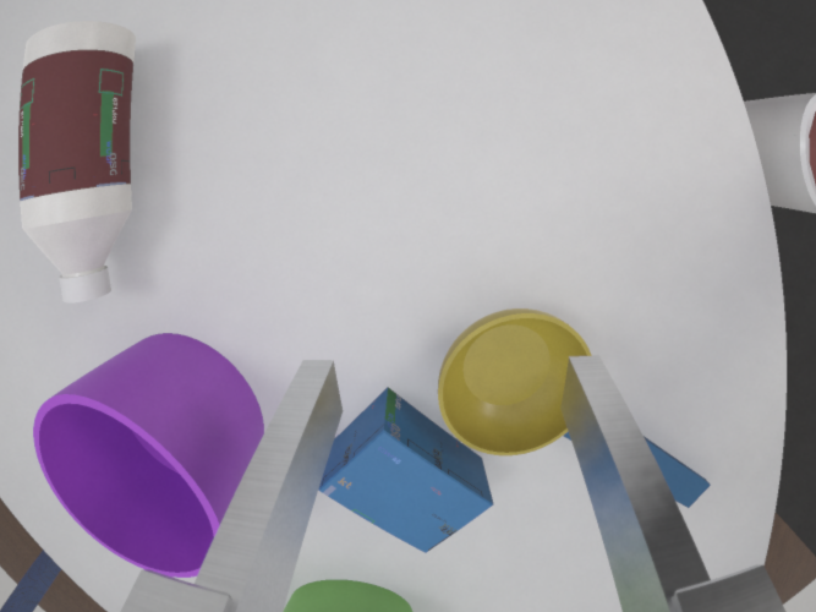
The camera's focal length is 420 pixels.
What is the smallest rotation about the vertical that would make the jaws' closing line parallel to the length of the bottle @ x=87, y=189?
88 degrees

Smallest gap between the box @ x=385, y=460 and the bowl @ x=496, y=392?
1.4 centimetres

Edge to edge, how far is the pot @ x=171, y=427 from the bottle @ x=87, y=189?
3.3 centimetres

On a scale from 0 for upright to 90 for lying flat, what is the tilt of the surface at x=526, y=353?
90 degrees

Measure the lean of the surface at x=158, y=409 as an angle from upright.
2 degrees

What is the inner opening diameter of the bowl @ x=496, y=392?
7.7 centimetres

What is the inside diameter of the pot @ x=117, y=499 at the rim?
10.9 centimetres

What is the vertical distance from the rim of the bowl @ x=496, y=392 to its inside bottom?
2.8 centimetres

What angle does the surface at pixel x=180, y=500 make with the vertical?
3 degrees

